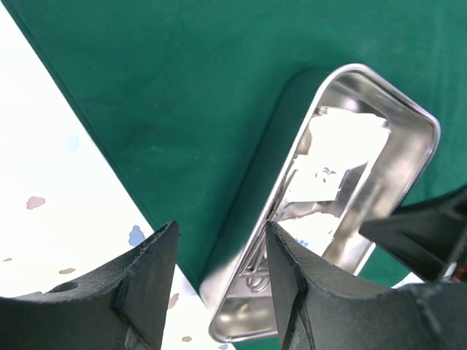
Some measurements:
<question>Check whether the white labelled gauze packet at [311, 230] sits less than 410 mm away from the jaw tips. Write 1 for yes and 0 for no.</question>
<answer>1</answer>
